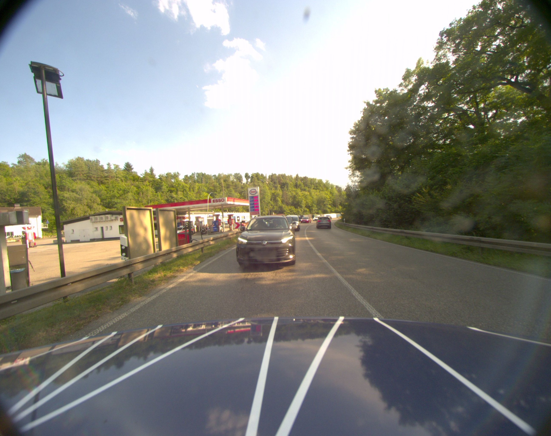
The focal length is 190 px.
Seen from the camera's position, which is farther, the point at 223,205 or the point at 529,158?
the point at 223,205

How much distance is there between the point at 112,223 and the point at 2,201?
6834cm

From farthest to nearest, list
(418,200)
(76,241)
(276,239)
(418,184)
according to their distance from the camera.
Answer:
1. (76,241)
2. (418,184)
3. (418,200)
4. (276,239)

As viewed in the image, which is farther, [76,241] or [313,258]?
[76,241]

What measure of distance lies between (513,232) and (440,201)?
4.57 metres

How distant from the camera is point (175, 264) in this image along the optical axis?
24.7ft

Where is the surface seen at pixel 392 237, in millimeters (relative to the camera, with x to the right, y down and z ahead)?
(7086, 1037, 11840)

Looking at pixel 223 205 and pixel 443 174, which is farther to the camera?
pixel 223 205

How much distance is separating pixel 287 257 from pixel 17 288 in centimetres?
767

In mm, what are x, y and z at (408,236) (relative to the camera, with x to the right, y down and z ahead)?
(6766, 856, 9921)

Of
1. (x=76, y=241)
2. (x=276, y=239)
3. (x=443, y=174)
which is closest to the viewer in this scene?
(x=276, y=239)

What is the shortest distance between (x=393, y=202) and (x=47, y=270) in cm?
2259

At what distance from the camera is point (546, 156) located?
21.1 feet

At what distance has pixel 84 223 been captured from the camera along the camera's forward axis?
3345cm

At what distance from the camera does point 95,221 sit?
32.3 m

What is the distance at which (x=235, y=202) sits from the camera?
31.5 m

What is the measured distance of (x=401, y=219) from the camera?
1445 cm

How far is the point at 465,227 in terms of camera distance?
9007mm

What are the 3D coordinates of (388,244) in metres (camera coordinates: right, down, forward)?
(6.48, 1.39, 11.17)

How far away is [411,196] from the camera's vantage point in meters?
14.0

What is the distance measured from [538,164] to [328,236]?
424 inches

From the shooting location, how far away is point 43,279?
8397mm

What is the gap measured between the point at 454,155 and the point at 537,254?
14.5 metres
